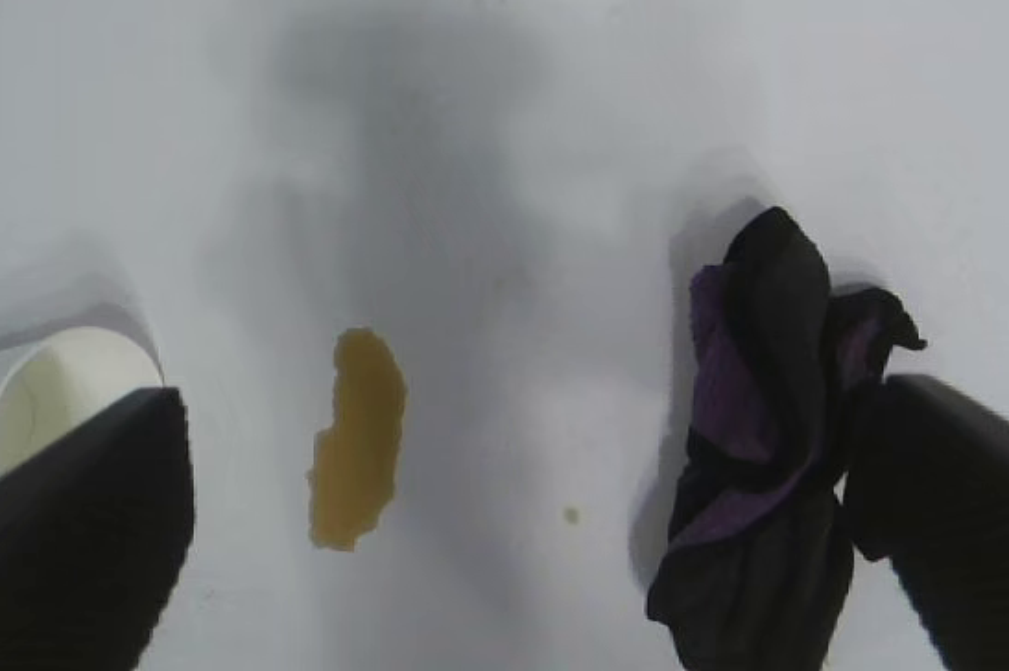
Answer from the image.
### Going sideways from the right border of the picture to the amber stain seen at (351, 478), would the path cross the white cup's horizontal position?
no

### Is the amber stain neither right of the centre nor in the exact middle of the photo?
yes

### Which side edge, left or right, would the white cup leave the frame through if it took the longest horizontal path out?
right

